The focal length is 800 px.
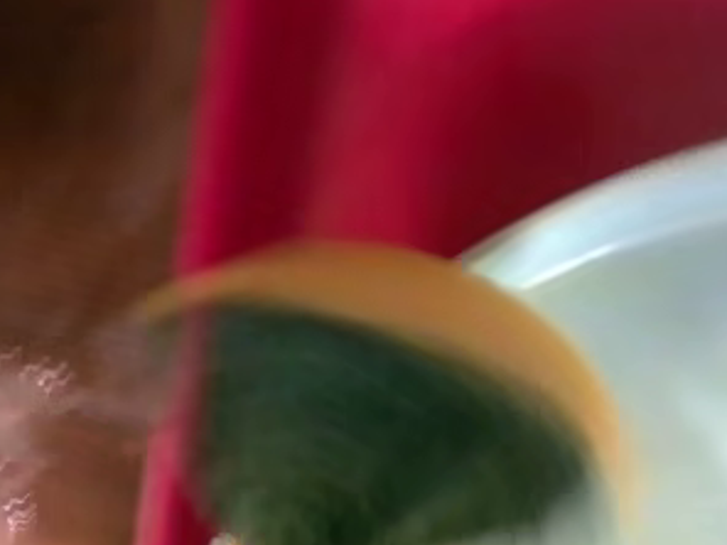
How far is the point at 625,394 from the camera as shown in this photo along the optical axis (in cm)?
12.4

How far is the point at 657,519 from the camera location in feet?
0.421

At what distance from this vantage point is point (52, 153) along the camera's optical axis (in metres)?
0.125

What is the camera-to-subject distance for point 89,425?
0.135m

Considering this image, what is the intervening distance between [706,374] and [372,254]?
5.3cm

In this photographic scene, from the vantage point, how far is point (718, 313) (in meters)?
0.120

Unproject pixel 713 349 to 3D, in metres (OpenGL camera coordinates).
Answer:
(0.051, -0.012, -0.121)

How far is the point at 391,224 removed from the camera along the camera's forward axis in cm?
12.2

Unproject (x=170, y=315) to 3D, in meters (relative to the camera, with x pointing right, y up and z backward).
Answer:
(-0.032, -0.007, -0.129)

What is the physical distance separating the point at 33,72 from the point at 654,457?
0.114m

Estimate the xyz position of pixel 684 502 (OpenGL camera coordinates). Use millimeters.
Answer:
(50, -36, -127)

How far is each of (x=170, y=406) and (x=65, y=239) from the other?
0.108 feet

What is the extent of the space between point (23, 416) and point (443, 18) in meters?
0.096

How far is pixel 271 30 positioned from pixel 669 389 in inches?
3.14

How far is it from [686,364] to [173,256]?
0.080m

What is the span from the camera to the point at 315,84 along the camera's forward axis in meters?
0.118

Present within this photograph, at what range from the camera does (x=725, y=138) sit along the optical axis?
0.115 m

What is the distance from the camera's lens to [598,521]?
0.129m
